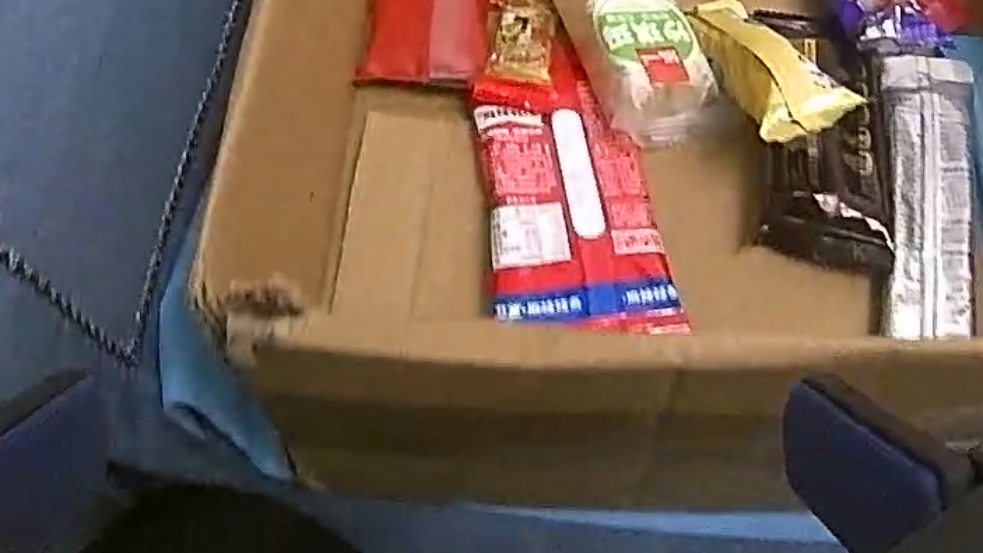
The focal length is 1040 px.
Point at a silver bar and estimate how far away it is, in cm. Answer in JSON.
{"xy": [931, 186], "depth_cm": 35.8}
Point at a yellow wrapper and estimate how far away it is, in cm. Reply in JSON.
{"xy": [775, 67], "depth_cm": 35.0}
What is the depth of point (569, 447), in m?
0.294
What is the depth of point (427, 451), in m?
0.306
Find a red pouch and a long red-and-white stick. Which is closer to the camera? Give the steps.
Red pouch: pixel (427, 11), depth: about 42.5 cm
Long red-and-white stick: pixel (575, 193), depth: about 37.1 cm
Depths: 37.1 < 42.5
Closer to the camera: long red-and-white stick
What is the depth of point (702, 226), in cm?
37.2
